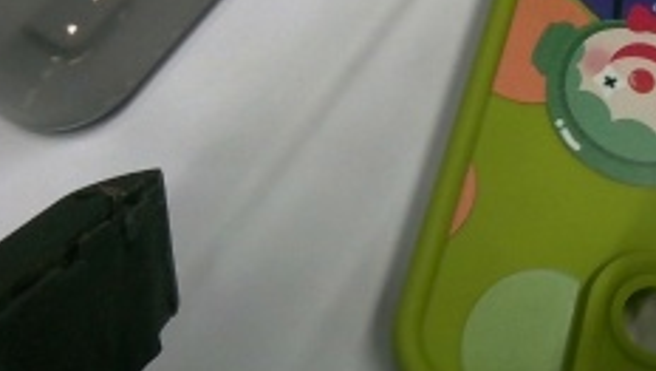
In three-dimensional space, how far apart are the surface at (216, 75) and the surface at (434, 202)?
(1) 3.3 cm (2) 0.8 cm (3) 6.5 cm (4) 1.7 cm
3
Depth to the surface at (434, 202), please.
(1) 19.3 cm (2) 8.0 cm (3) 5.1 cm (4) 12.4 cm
4
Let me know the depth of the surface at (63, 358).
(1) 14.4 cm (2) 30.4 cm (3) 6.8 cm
3
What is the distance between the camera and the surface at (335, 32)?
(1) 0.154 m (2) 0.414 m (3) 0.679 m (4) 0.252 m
1
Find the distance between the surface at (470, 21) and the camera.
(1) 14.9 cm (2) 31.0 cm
1
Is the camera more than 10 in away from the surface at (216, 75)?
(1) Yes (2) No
2
